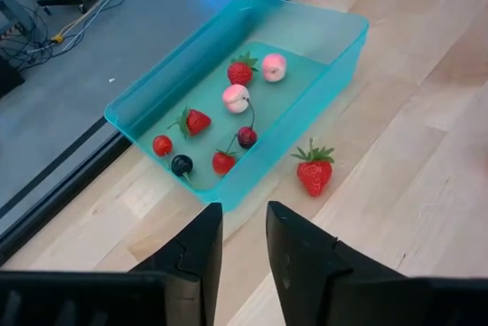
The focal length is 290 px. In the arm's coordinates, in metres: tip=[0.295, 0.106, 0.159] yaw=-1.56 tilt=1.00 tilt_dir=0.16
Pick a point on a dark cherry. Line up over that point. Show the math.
Dark cherry: pixel (183, 164)
Spot straight below the gripper: (269, 306)
Offset right in the image ≈ -0.077 m
Offset up in the image ≈ 0.147 m
Image right, in the arm's axes = (cos(yaw), sin(yaw)) = (cos(-1.56), sin(-1.56)) = (0.011, -1.000)
Image up, in the arm's axes = (-sin(yaw), cos(yaw)) = (1.000, 0.011)
Move = offset right × image right + offset up × image up = -0.077 × (0.011, -1.000) + 0.147 × (1.000, 0.011) = (0.146, 0.079) m
New position = tip + move = (0.295, 0.106) + (0.146, 0.079) = (0.441, 0.185) m
Length of the move = √(0.146² + 0.079²) = 0.166 m
Lined up before moving (within 0.02 m)? 0.166 ≥ 0.02, so no
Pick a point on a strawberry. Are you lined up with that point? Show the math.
Strawberry: pixel (240, 69)
Spot straight below the gripper: (269, 306)
Offset right in the image ≈ -0.002 m
Offset up in the image ≈ 0.273 m
Image right, in the arm's axes = (cos(yaw), sin(yaw)) = (cos(-1.56), sin(-1.56)) = (0.011, -1.000)
Image up, in the arm's axes = (-sin(yaw), cos(yaw)) = (1.000, 0.011)
Move = offset right × image right + offset up × image up = -0.002 × (0.011, -1.000) + 0.273 × (1.000, 0.011) = (0.273, 0.005) m
New position = tip + move = (0.295, 0.106) + (0.273, 0.005) = (0.568, 0.111) m
Length of the move = √(0.273² + 0.005²) = 0.273 m
Lined up (within 0.02 m)? 0.273 ≥ 0.02, so no
